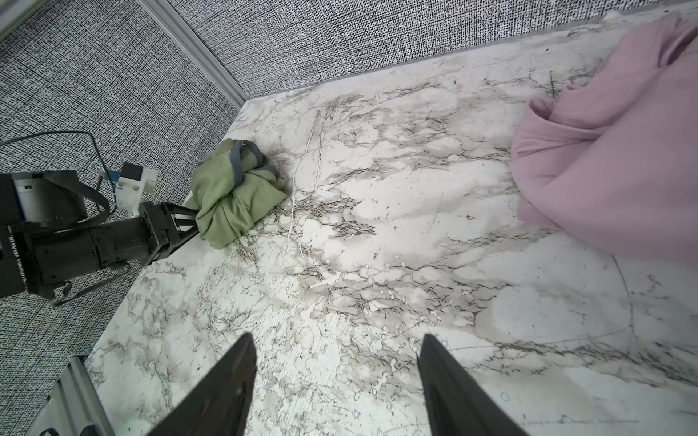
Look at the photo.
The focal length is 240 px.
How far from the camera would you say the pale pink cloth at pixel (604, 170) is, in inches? approx. 7.0 in
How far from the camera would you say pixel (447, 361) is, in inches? approx. 3.0 in
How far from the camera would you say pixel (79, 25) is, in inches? approx. 19.8 in
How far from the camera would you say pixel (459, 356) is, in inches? approx. 8.7 in
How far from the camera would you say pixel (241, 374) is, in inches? approx. 3.2 in
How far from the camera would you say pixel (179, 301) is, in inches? approx. 17.8 in
